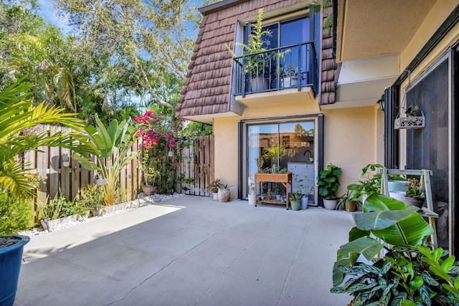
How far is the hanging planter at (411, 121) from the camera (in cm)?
257.0
